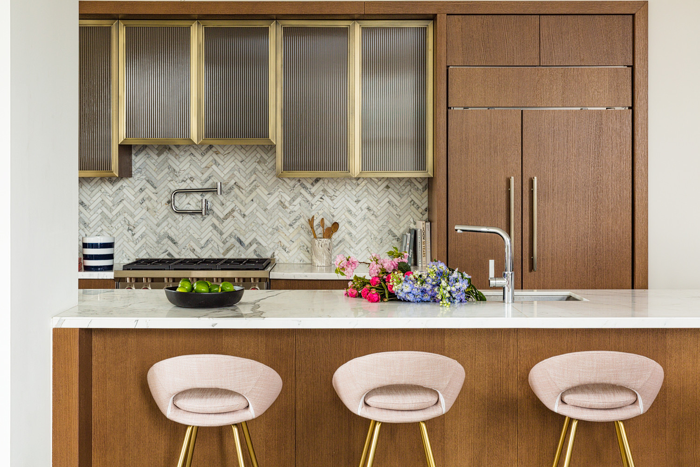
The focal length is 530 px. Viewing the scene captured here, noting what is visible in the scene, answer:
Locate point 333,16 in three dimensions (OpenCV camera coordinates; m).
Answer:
(-0.11, -1.40, 3.42)

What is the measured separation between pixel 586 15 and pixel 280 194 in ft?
7.62

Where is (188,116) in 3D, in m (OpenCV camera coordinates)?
(-1.07, -0.78, 3.53)

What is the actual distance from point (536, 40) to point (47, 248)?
2918 mm

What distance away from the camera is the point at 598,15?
3295mm

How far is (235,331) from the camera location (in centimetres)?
199

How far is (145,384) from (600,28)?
323 cm

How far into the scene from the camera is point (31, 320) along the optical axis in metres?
1.74

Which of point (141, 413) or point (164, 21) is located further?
point (164, 21)

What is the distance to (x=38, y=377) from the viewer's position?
177 cm

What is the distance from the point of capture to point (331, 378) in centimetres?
200

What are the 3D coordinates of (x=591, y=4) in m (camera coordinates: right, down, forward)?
(1.49, -1.41, 3.28)

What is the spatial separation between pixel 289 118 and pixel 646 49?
2277 mm

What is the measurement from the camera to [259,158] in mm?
3871

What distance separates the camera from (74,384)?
6.13ft

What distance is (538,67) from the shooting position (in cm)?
329

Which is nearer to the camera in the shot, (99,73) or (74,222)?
(74,222)

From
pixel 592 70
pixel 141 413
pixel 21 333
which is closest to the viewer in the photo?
pixel 21 333

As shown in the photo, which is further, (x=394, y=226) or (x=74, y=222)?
(x=394, y=226)

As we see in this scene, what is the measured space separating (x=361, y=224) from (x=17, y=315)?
2.53 meters

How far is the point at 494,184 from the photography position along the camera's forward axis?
3324 mm

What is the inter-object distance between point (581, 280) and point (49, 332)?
9.52ft

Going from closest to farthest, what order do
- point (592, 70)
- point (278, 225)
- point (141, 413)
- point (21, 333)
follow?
1. point (21, 333)
2. point (141, 413)
3. point (592, 70)
4. point (278, 225)
